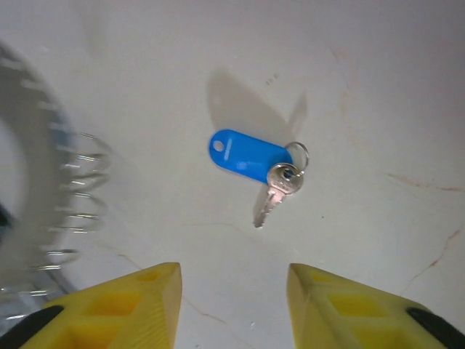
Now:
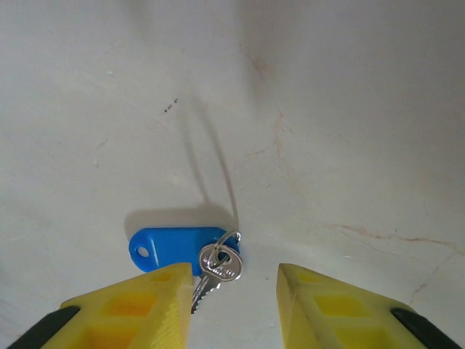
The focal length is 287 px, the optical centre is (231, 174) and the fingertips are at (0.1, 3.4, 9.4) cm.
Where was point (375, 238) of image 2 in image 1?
[415, 186]
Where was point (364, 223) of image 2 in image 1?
[406, 173]
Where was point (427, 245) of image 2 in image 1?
[459, 195]
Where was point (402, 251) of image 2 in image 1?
[438, 200]
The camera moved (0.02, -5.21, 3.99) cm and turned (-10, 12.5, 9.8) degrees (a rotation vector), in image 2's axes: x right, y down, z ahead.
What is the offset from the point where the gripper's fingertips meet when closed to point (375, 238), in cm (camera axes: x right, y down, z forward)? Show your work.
Match in image 1: (415, 186)
Lens distortion: small
With the camera's turn undone = (415, 186) rotated by (10, -12.5, -9.8) degrees = (334, 113)
Shift in y = 113 − 238 = -125 px
Pixels from centre = 113 − 174 = -61 px
Depth = (focal length × move down − pixels from centre × move ahead) / shift = (287 × (-5.21) − (-61) × 3.99) / (-125) = (-1495.27 − (-243.39)) / (-125) = -1251.88 / (-125) = 10.0 cm
Right of the camera = (x − centre x) × depth / focal length = (375 − 231) × 10.0 / 287 = 5.0 cm
Down from the camera = (y − centre y) × depth / focal length = (238 − 174) × 10.0 / 287 = 2.2 cm
Offset = (right, down, depth) − fingertips = (5.0, 2.2, 10.0) − (0.1, 3.4, 9.4) = (4.9, -1.2, 0.6) cm
Would the fingertips close on that exact spot? maybe
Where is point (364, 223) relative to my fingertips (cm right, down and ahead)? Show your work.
Match in image 1: (406, 173)
Lens distortion: small
With the camera's turn undone = (406, 173) rotated by (10, -12.5, -9.8) degrees = (326, 102)
Shift in y = 102 − 223 = -121 px
Pixels from centre = 102 − 174 = -72 px
Depth = (focal length × move down − pixels from centre × move ahead) / shift = (287 × (-5.21) − (-72) × 3.99) / (-121) = (-1495.27 − (-287.28)) / (-121) = -1207.99 / (-121) = 10.0 cm
Right of the camera = (x − centre x) × depth / focal length = (364 − 231) × 10.0 / 287 = 4.6 cm
Down from the camera = (y − centre y) × depth / focal length = (223 − 174) × 10.0 / 287 = 1.7 cm
Offset = (right, down, depth) − fingertips = (4.6, 1.7, 10.0) − (0.1, 3.4, 9.4) = (4.5, -1.7, 0.6) cm
Would the fingertips close on that exact spot? maybe
